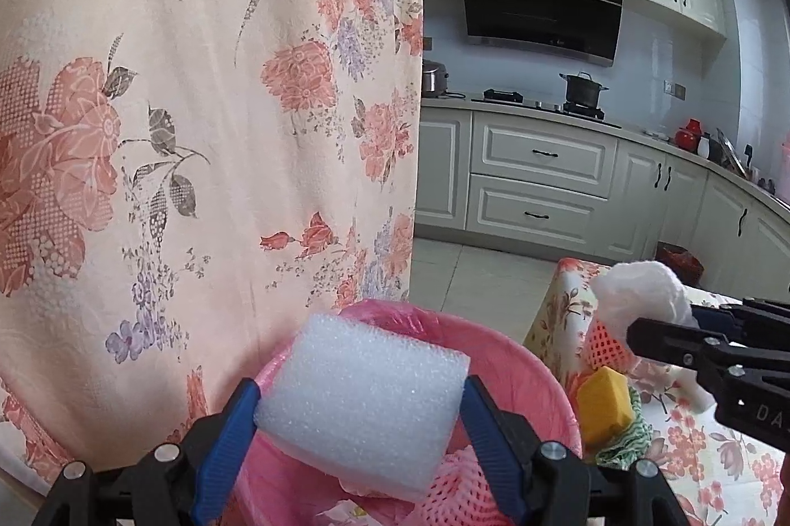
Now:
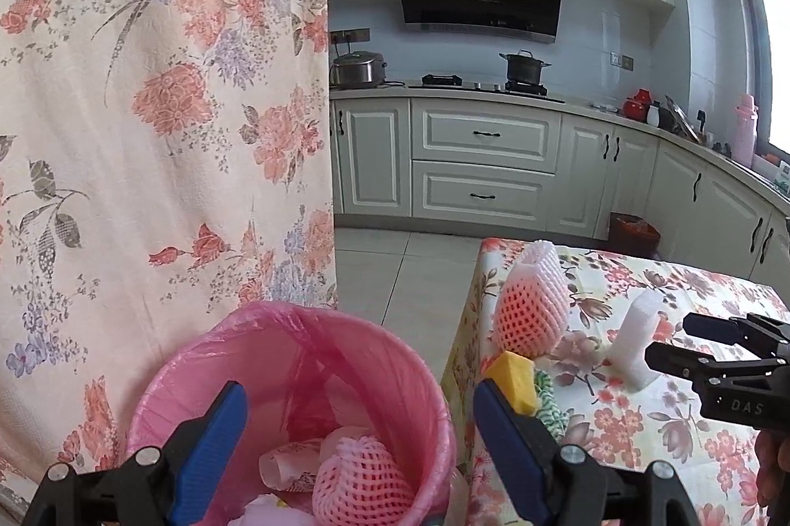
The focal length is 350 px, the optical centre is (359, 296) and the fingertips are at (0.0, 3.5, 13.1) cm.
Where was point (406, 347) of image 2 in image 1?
[530, 356]
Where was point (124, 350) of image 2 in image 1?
[224, 338]
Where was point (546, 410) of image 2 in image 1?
[638, 422]
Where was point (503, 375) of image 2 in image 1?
[601, 389]
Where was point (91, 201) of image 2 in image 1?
[212, 167]
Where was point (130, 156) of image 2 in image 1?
[254, 126]
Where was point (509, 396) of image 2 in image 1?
[611, 409]
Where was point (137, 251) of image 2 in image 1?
[250, 231]
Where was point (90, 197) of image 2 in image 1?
[211, 162]
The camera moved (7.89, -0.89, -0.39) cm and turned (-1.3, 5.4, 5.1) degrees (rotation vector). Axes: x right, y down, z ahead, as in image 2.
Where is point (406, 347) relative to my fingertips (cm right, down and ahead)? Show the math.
Same point in image 1: (530, 356)
Lens distortion: too large to triangulate
Estimated depth ≈ 26.5 cm
Right of the camera ≈ 3.5 cm
Down from the camera ≈ 4.0 cm
Offset = (right, down, depth) - fingertips = (3.5, 4.0, 26.5) - (0.0, 3.5, 13.1) = (3.5, 0.5, 13.4) cm
Would the fingertips close on that exact spot? no
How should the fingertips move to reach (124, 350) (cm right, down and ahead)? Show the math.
Same point in image 1: (224, 338)
Lens distortion: too large to triangulate
Estimated depth ≈ 25.1 cm
Right of the camera ≈ -20.5 cm
Down from the camera ≈ 4.7 cm
Offset = (right, down, depth) - fingertips = (-20.5, 4.7, 25.1) - (0.0, 3.5, 13.1) = (-20.5, 1.2, 12.0) cm
Would the fingertips close on that exact spot? no
